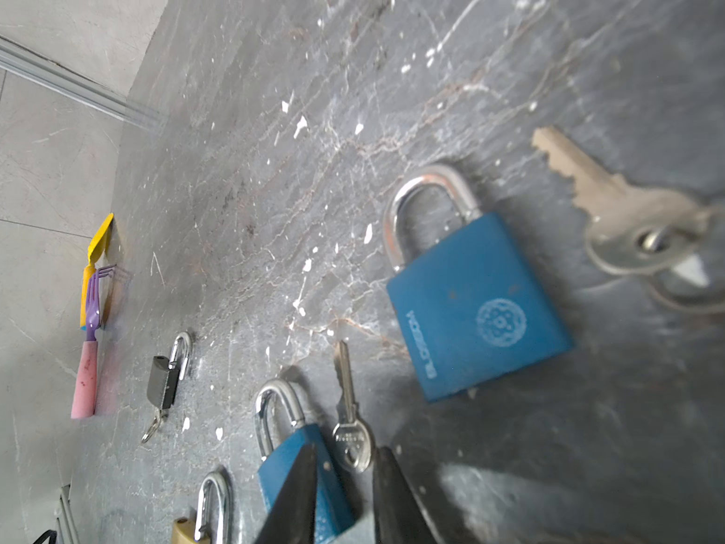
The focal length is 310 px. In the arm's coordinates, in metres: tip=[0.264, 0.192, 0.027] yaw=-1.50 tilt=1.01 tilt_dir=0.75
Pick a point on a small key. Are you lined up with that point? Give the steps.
Small key: at (353, 438)
Spot straight below the gripper: (376, 448)
Error right in the image ~ -0.011 m
Error up in the image ~ 0.002 m
Image right, in the arm's axes = (cos(yaw), sin(yaw)) = (cos(-1.50), sin(-1.50)) = (0.071, -0.997)
Image up, in the arm's axes = (-sin(yaw), cos(yaw)) = (0.997, 0.071)
Move = error right * image right + error up * image up = -0.011 * (0.071, -0.997) + 0.002 * (0.997, 0.071) = (0.001, 0.011) m
Target = tip + move = (0.264, 0.192) + (0.001, 0.011) = (0.265, 0.203) m
Length of the move = sqrt(0.001**2 + 0.011**2) = 0.011 m
Lined up (within 0.02 m)? 0.011 < 0.02, so yes
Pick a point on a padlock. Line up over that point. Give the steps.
Padlock: at (481, 325)
Spot straight below the gripper: (376, 448)
Error right in the image ~ 0.045 m
Error up in the image ~ 0.034 m
Image right, in the arm's axes = (cos(yaw), sin(yaw)) = (cos(-1.50), sin(-1.50)) = (0.071, -0.997)
Image up, in the arm's axes = (-sin(yaw), cos(yaw)) = (0.997, 0.071)
Move = error right * image right + error up * image up = 0.045 * (0.071, -0.997) + 0.034 * (0.997, 0.071) = (0.037, -0.042) m
Target = tip + move = (0.264, 0.192) + (0.037, -0.042) = (0.301, 0.150) m
Length of the move = sqrt(0.037**2 + (-0.042)**2) = 0.056 m
Lined up to begin with (within 0.02 m)? 0.056 >= 0.02, so no
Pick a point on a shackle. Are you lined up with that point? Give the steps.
Shackle: at (440, 176)
Spot straight below the gripper: (376, 448)
Error right in the image ~ 0.036 m
Error up in the image ~ 0.076 m
Image right, in the arm's axes = (cos(yaw), sin(yaw)) = (cos(-1.50), sin(-1.50)) = (0.071, -0.997)
Image up, in the arm's axes = (-sin(yaw), cos(yaw)) = (0.997, 0.071)
Move = error right * image right + error up * image up = 0.036 * (0.071, -0.997) + 0.076 * (0.997, 0.071) = (0.078, -0.030) m
Target = tip + move = (0.264, 0.192) + (0.078, -0.030) = (0.342, 0.162) m
Length of the move = sqrt(0.078**2 + (-0.030)**2) = 0.084 m
Lined up (within 0.02 m)? 0.084 >= 0.02, so no
